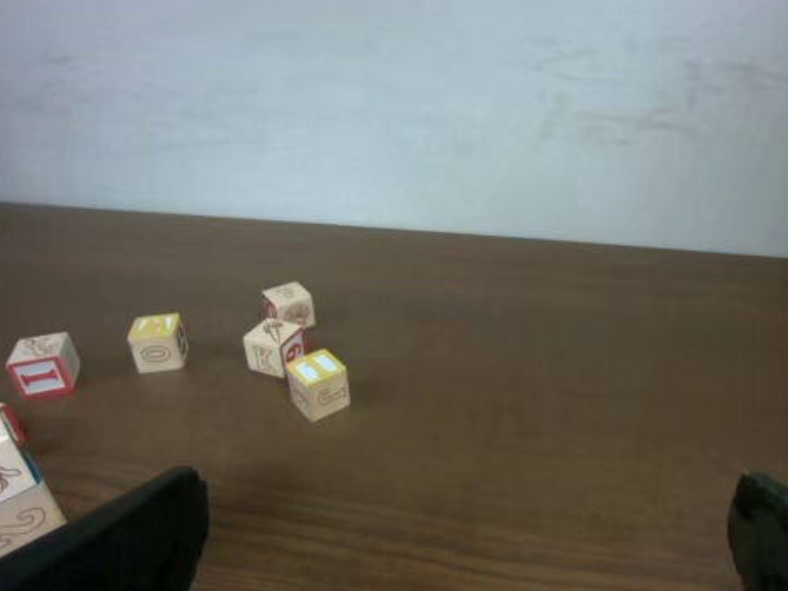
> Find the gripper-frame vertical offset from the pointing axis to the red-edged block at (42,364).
12.1 cm down
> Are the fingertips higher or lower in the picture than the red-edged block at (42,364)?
Lower
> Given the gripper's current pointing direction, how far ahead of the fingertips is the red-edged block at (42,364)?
24.0 cm
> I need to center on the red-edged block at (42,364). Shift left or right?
Left
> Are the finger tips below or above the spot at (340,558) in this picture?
Above
